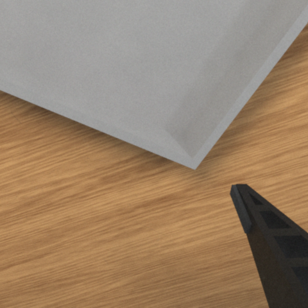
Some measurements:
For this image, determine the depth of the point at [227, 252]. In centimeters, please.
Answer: 39.3
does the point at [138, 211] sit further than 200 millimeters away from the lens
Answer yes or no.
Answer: yes
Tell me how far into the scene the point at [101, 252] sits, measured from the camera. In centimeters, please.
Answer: 36.6
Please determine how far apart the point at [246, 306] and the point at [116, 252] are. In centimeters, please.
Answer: 21.3
